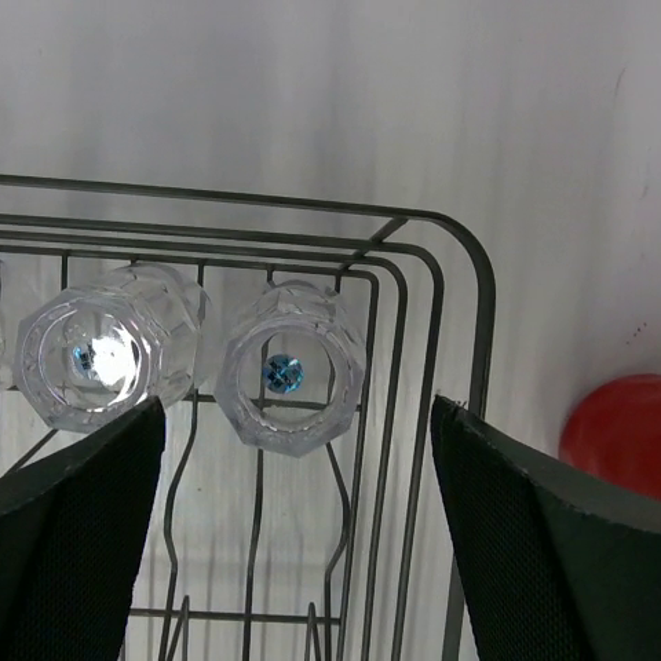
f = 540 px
To center the gripper on the red mug at (656, 434), go left or right?
right
